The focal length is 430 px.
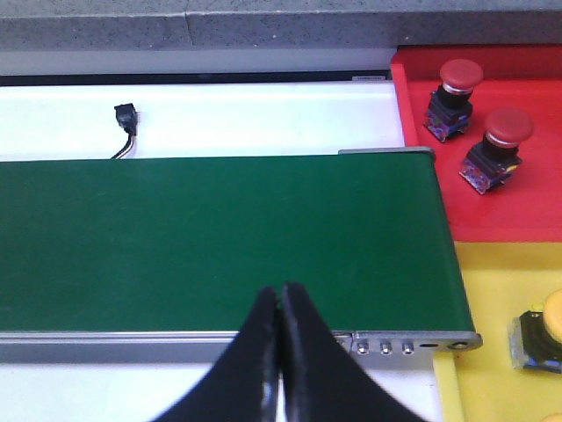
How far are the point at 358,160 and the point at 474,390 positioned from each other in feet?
0.62

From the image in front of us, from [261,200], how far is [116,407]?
0.611 ft

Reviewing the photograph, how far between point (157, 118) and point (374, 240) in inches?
11.91

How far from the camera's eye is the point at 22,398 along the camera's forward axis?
328mm

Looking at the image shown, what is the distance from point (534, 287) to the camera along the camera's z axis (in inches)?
13.95

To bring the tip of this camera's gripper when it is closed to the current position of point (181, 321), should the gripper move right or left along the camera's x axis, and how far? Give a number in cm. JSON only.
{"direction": "left", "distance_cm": 6.7}

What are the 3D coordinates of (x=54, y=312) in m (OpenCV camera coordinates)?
(-0.151, 0.075, 0.294)

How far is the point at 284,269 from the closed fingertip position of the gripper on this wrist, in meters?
0.19

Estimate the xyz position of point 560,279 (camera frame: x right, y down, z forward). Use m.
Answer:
(0.231, 0.064, 0.357)

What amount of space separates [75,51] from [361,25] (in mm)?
318

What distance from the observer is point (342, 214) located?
32.7cm

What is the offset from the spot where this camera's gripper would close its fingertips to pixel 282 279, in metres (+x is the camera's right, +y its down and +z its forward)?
(0.000, 0.022, 0.183)

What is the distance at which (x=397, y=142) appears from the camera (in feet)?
1.50

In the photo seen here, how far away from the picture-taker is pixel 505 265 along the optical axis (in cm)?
36.0

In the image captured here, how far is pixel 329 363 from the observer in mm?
76

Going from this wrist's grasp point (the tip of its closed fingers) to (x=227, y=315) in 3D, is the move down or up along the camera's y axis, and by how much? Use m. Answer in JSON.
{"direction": "down", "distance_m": 0.044}

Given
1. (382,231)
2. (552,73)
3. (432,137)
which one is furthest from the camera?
(552,73)

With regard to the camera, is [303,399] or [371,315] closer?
[303,399]

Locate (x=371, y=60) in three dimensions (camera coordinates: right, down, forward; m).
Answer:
(0.108, -0.161, 0.499)

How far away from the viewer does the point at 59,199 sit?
1.144ft

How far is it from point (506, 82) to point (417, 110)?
0.367 ft

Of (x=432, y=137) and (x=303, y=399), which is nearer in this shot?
(x=303, y=399)

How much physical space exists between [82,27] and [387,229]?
1.247 ft

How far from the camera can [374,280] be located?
11.65 inches

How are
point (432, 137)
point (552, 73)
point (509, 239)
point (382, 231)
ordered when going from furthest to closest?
point (552, 73) > point (432, 137) > point (509, 239) > point (382, 231)

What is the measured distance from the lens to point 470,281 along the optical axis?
14.19 inches

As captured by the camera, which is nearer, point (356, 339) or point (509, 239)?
point (356, 339)
